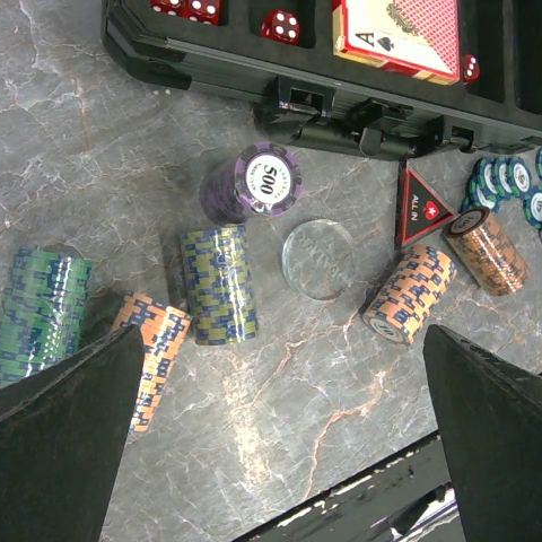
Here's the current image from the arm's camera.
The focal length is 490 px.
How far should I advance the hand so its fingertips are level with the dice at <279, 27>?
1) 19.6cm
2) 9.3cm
1)

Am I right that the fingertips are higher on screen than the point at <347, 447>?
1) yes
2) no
1)

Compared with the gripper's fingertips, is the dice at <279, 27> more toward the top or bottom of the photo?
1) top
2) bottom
1)

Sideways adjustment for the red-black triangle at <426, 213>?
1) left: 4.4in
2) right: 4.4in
2)

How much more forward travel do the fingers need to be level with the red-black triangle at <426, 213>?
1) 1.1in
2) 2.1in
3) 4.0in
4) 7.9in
4)

